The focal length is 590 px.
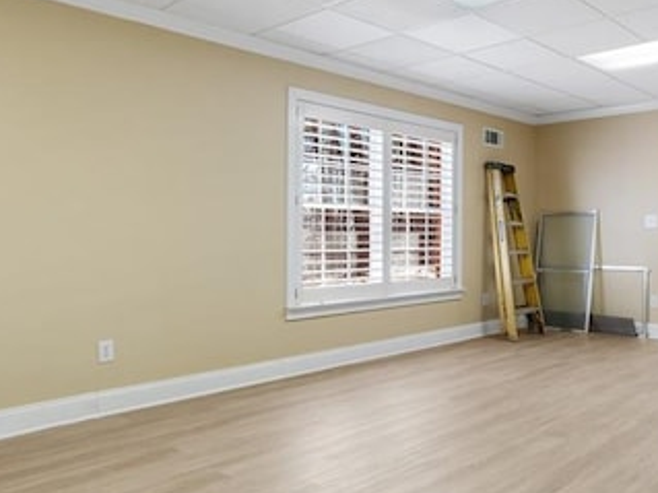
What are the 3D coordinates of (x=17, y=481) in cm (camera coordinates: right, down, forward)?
(-133, 104, 299)

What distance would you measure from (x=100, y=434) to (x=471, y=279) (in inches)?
150

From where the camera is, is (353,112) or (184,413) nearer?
(184,413)

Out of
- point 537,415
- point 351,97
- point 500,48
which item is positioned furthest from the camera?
point 351,97

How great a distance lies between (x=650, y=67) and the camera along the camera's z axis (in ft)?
14.5

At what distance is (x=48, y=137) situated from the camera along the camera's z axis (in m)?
3.73

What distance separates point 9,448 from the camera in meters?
3.45

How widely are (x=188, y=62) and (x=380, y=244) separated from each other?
2.12 metres

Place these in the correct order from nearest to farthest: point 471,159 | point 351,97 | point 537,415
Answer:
1. point 537,415
2. point 351,97
3. point 471,159

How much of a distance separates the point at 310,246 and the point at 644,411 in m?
2.75

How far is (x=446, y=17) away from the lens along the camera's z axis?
3722mm

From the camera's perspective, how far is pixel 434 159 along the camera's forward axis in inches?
226

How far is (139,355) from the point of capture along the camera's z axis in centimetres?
407

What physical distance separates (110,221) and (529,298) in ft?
14.6

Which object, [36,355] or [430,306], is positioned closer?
[36,355]

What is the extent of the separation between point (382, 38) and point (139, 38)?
158 centimetres

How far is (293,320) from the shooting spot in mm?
4741

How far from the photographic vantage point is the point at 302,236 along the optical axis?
4777 millimetres

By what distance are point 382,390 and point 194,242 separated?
1642mm

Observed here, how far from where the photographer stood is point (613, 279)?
6063 mm

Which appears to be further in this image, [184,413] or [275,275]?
[275,275]

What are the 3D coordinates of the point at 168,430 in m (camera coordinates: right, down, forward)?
(-0.85, 1.02, 3.58)

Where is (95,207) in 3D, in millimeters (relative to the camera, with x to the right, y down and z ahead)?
(-1334, -241, 3894)
